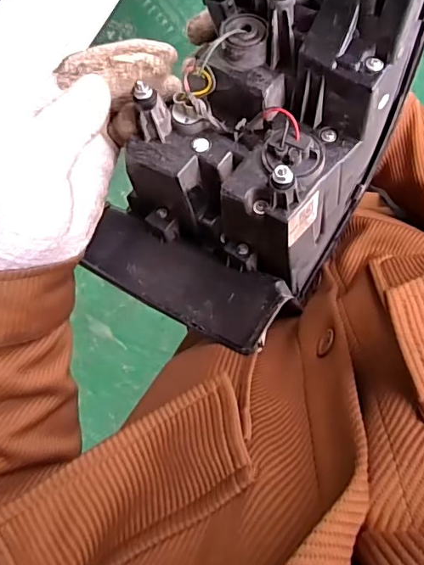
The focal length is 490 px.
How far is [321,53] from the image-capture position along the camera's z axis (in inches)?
9.98

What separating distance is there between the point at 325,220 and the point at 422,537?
0.689 feet

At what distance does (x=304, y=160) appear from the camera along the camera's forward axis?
281 millimetres

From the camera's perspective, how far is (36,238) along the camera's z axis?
29.8cm

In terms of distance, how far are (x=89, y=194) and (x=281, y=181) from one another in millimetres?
134

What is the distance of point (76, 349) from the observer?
1779 mm

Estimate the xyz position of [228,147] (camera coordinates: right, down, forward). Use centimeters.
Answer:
(1.4, -9.2, 31.5)

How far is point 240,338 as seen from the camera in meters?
0.323

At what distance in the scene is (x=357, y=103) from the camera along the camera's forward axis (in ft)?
0.860

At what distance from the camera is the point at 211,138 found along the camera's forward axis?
32.0 centimetres

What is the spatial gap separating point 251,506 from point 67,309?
7.99 inches

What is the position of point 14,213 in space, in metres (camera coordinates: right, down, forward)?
(-0.101, -0.042, 0.288)

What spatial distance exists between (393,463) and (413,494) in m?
0.012

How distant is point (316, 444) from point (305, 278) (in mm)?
154

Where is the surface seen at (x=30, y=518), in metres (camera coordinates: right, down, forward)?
(-0.077, 0.103, 0.271)

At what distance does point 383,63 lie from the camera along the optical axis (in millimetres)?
244

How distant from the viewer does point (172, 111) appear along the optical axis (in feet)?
1.056

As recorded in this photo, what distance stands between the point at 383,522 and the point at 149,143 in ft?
0.818
